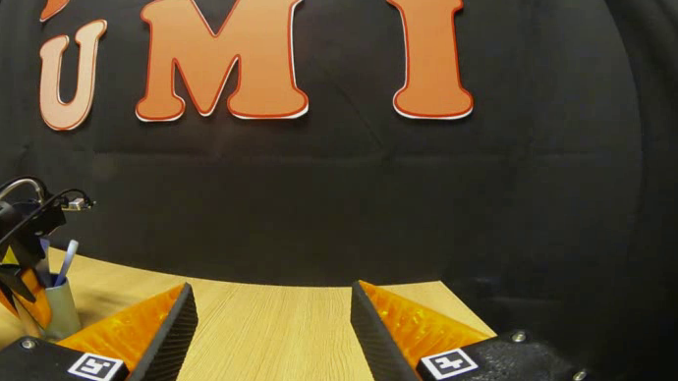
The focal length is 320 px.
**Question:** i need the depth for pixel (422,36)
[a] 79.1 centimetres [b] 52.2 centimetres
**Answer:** b

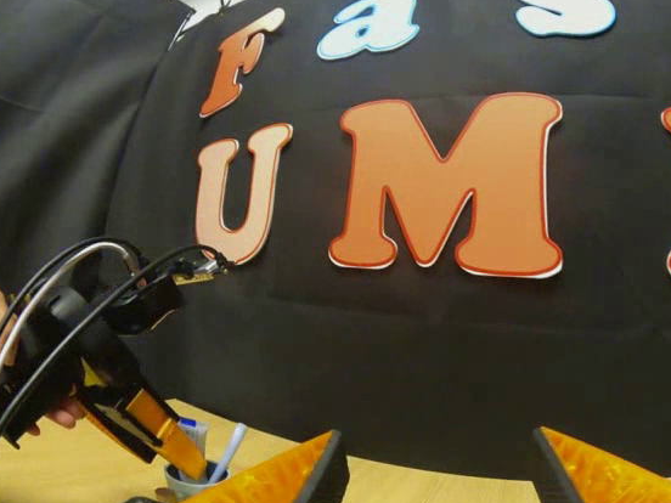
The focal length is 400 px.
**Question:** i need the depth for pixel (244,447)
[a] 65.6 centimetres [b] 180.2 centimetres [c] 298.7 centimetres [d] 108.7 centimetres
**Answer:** a

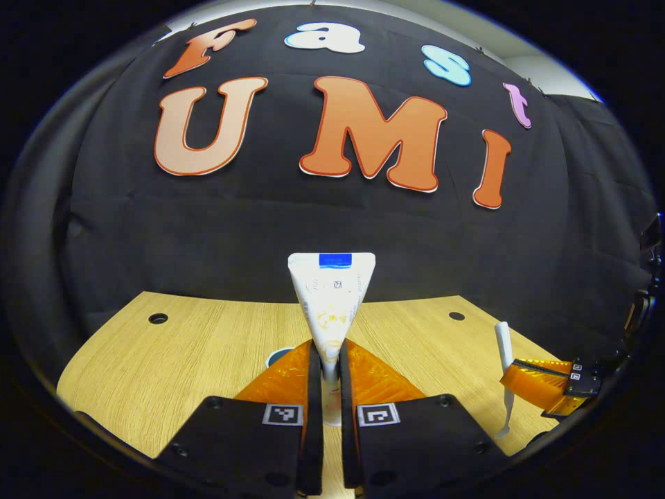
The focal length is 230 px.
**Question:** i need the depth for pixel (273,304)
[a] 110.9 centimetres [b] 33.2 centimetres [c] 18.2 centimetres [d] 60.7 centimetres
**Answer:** d

